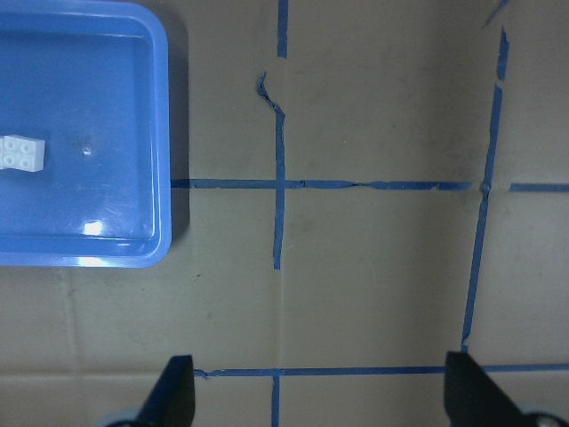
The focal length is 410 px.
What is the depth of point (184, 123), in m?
0.443
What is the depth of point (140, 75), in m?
0.429
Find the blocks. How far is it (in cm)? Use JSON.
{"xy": [22, 153], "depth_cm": 42.2}
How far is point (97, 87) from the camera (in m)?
0.430
